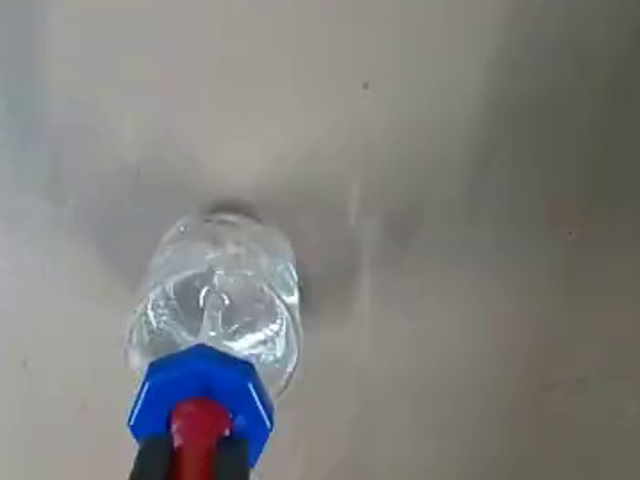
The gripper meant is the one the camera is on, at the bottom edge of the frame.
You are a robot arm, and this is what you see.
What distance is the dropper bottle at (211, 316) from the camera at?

0.197 m

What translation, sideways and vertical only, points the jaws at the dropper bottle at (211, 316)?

0.001 m to the right; 0.024 m up

